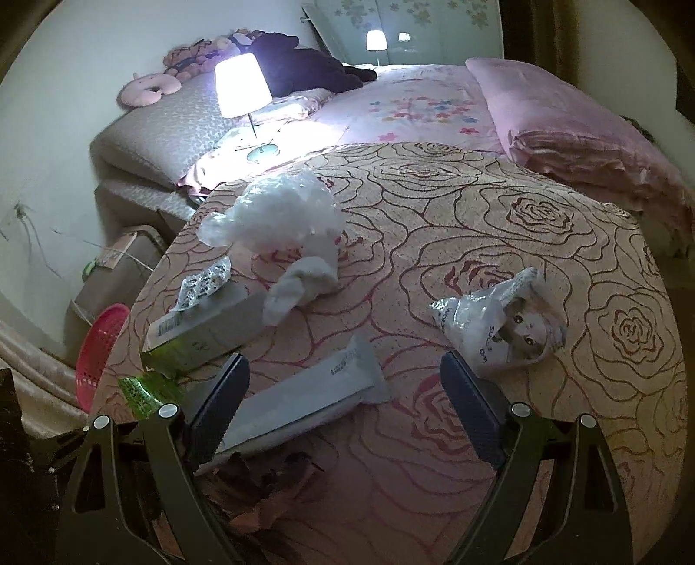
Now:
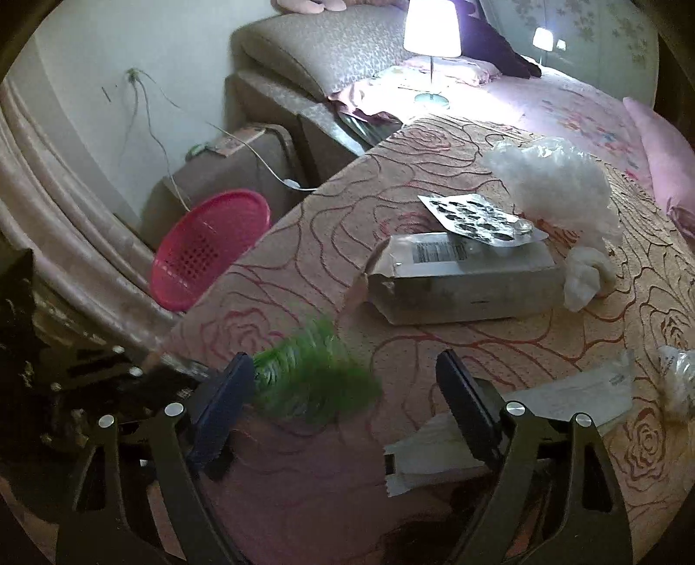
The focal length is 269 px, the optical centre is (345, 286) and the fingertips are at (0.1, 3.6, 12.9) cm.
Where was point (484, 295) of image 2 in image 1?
[201, 341]
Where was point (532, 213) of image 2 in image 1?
[264, 250]
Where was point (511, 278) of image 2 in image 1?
[209, 324]
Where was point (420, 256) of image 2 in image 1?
[159, 332]
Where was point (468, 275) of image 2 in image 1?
[181, 335]
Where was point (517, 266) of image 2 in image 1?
[212, 313]
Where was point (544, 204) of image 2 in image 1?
[265, 241]
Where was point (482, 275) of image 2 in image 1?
[189, 331]
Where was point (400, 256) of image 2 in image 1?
[151, 336]
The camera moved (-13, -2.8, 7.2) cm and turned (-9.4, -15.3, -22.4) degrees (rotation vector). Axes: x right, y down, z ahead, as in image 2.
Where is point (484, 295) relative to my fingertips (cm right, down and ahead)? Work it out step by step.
In image 1: (201, 341)
Lens distortion: too large to triangulate
Depth by eye: about 12.7 cm
Right of the camera: about 7.3 cm
Down from the camera: about 0.5 cm
From the fingertips = (right, down, depth) - fingertips = (7.3, 0.5, 12.7) - (0.1, 3.6, 12.9) = (7.2, -3.1, -0.2) cm
Between the fingers? no
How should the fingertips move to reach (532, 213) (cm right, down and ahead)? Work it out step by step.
In image 1: (264, 250)
Lens distortion: too large to triangulate
Depth by eye: about 16.3 cm
Right of the camera: about 14.3 cm
Down from the camera: about -5.6 cm
From the fingertips = (right, down, depth) - fingertips = (14.3, -5.6, 16.3) - (0.1, 3.6, 12.9) = (14.2, -9.2, 3.4) cm
Between the fingers? no
